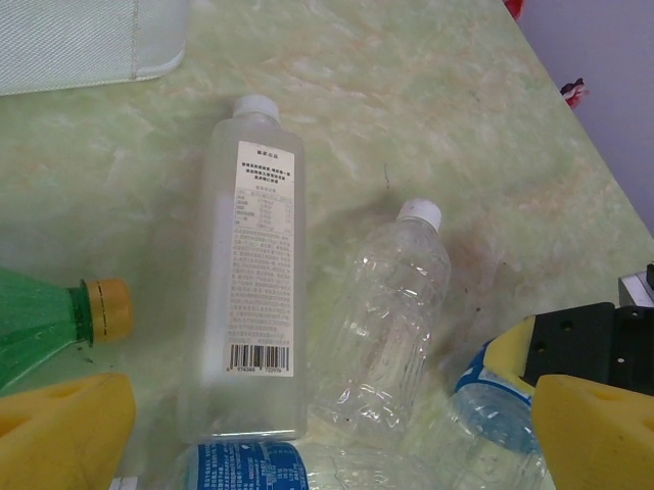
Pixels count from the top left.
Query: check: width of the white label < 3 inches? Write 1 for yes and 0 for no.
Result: 1
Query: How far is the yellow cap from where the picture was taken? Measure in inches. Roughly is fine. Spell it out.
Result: Seven inches.
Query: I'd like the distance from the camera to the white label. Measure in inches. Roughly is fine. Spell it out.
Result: Eight inches.
